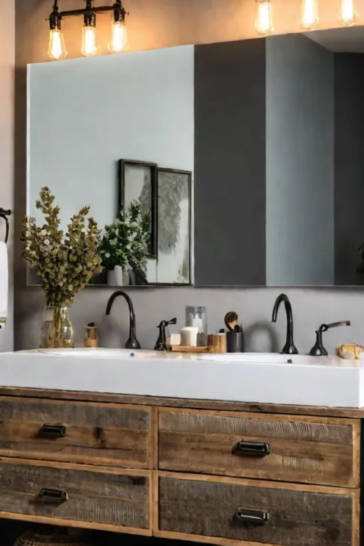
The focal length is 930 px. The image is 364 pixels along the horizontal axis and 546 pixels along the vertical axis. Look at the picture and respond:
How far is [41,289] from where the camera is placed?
359 centimetres

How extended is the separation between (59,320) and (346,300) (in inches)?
39.7

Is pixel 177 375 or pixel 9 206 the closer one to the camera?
pixel 177 375

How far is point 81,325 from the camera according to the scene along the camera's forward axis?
11.5ft

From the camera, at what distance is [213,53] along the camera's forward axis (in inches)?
128

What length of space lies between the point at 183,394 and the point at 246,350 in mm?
532

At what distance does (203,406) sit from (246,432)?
0.49 ft

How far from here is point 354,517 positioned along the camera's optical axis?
8.10 ft

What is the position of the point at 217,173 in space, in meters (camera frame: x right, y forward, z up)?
(0.12, 3.23, 0.35)

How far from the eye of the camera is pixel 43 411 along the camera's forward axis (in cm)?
290

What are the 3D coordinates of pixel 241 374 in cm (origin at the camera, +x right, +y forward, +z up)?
(17, 265, -29)

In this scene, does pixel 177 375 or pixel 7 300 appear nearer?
pixel 177 375

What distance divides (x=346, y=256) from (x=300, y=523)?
93cm

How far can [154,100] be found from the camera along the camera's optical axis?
3.36 m

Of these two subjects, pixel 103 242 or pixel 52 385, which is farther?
pixel 103 242

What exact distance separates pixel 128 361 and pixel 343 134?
1.04 meters

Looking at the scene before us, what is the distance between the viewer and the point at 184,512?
8.83 feet

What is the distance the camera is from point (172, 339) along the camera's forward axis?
10.5 ft

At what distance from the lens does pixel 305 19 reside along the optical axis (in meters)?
3.10

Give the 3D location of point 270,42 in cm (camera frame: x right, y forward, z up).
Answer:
(30, 316, 78)

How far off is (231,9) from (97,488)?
5.58 ft
